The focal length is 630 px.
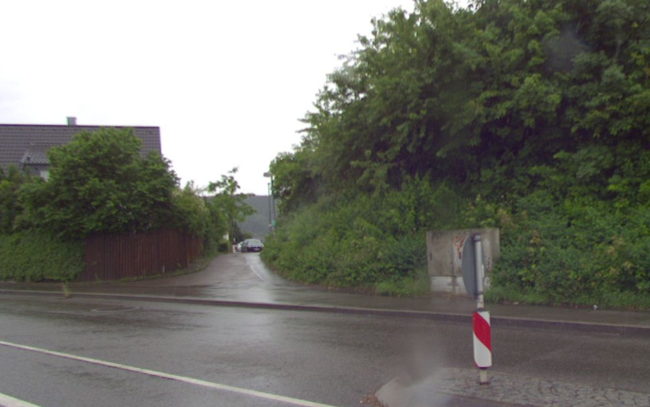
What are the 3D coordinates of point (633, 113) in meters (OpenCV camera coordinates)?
(7.44, -2.12, 14.54)

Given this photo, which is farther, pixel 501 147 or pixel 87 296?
pixel 87 296

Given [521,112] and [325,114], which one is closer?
[521,112]

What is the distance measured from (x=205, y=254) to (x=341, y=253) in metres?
16.2

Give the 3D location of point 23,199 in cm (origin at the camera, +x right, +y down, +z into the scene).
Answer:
(-1067, -10, 2409)

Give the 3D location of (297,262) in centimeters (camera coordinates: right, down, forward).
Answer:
(-86, 187, 2080)

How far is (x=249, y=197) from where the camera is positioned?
48665 millimetres

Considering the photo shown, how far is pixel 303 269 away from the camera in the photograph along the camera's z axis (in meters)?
19.7

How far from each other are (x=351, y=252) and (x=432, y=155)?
3691 millimetres

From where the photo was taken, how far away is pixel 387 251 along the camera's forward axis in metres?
16.5

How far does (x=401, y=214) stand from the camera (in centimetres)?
1806

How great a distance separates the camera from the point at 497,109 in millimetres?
15697

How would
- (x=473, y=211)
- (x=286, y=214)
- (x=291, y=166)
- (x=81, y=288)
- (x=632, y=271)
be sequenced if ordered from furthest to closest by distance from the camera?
(x=286, y=214) > (x=291, y=166) > (x=81, y=288) > (x=473, y=211) > (x=632, y=271)

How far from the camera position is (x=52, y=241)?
24.4m

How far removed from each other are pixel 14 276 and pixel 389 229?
15.7 m

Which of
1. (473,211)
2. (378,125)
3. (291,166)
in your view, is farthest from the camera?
(291,166)

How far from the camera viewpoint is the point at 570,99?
1538 centimetres

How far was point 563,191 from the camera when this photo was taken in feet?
51.5

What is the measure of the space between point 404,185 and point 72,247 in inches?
487

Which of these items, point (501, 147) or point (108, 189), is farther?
point (108, 189)

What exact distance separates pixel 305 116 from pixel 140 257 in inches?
330

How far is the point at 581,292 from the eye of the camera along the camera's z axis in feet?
41.4

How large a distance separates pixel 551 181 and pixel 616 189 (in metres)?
1.79
